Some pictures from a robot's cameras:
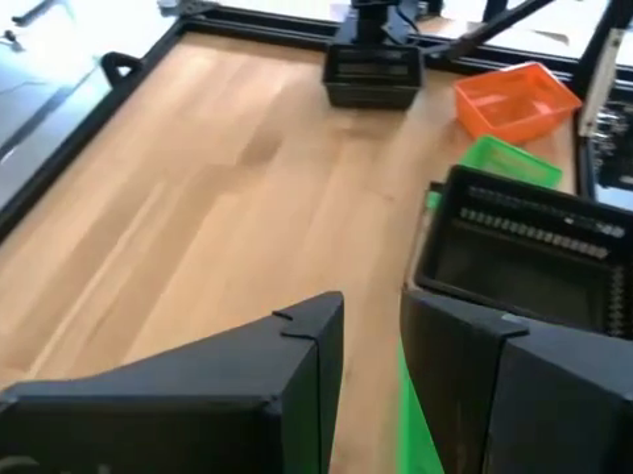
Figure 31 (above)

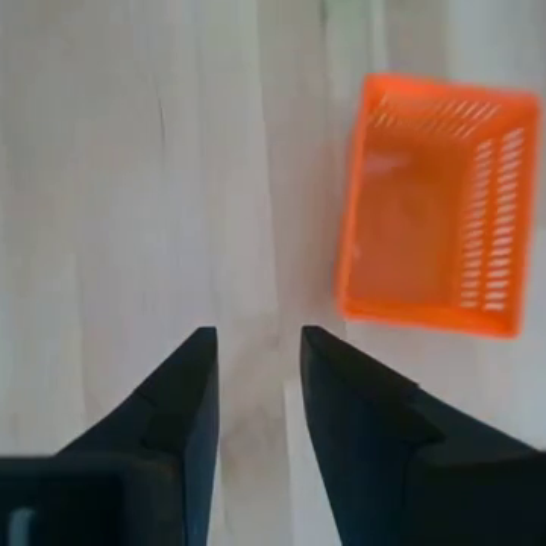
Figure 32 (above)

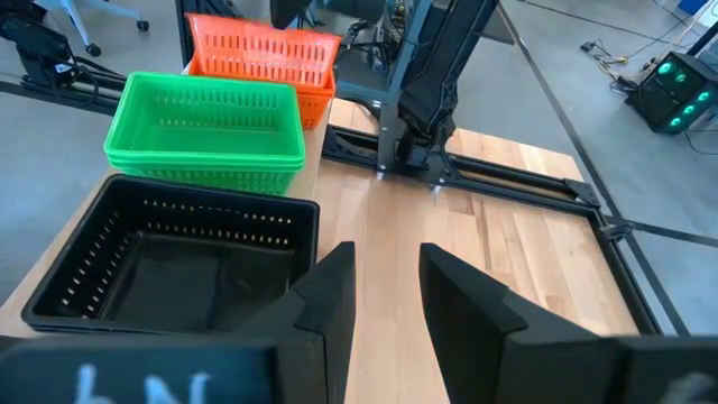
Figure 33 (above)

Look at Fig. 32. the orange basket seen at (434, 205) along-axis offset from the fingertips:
0.256 m.
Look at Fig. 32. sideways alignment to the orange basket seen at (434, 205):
0.157 m to the right.
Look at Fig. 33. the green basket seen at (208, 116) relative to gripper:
0.165 m to the left, 0.005 m up and 0.280 m forward.
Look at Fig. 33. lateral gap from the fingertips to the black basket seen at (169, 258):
0.161 m to the left.
